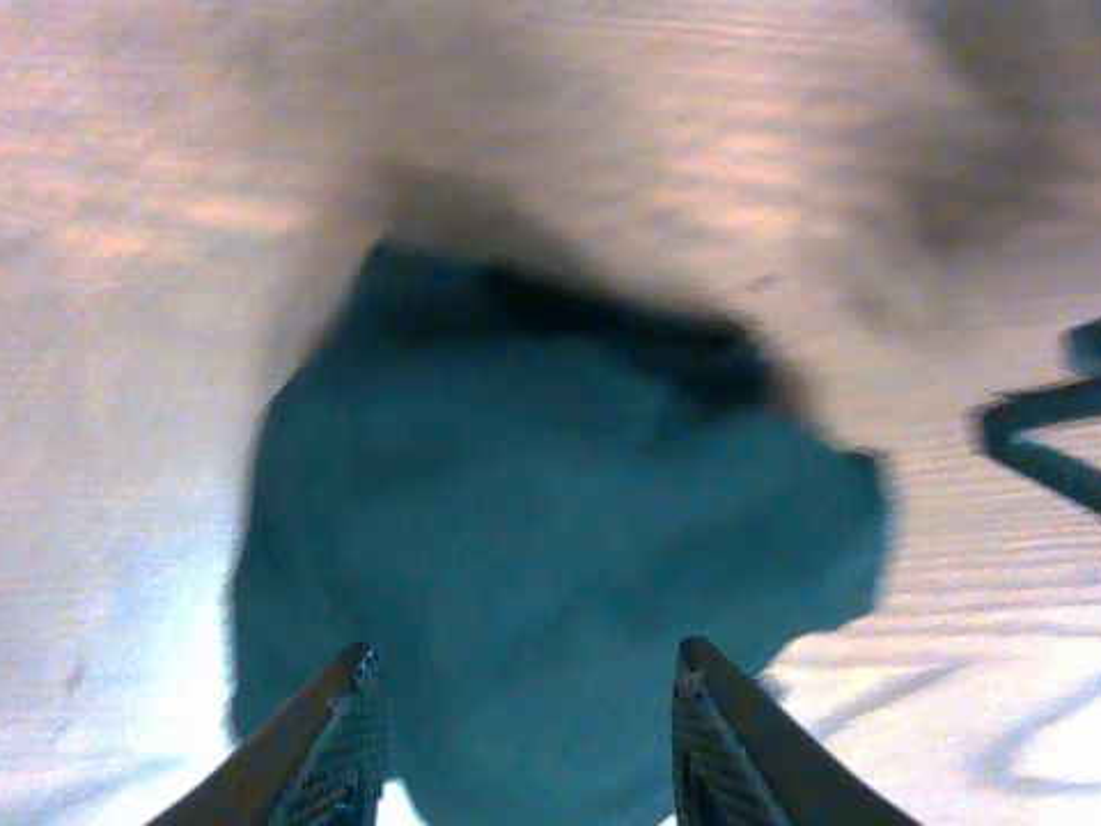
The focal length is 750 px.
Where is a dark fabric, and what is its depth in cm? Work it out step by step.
Pixel: (544, 496)
Endpoints: (253, 489), (803, 632)
Size in the image = √((803 − 253)² + (632 − 489)²) = 568 px
Real size ≈ 22.1 cm
Distance from the camera = focal length × real size / size in the image = 750 × 22.1 / 568 = 29.2 cm
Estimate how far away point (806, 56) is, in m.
0.31
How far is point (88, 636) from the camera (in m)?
0.26
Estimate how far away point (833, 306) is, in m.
0.30
